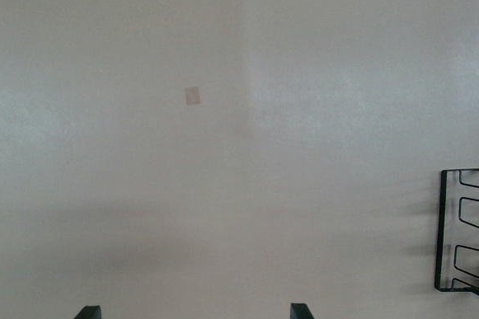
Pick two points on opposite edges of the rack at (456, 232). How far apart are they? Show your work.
Physical size ≈ 22.9 cm
Edge pixels: (456, 169), (456, 291)
Size in the image = 291 − 169 = 122 px
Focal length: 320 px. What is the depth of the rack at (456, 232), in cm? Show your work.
Distance = focal length × physical size / size in the image = 320 × 22.9 / 122 = 60.1 cm
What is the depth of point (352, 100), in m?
0.554
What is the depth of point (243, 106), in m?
0.557
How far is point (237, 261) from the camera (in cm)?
59.0
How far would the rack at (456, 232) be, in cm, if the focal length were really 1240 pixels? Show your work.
Distance = focal length × physical size / size in the image = 1240 × 22.9 / 122 = 232.8 cm
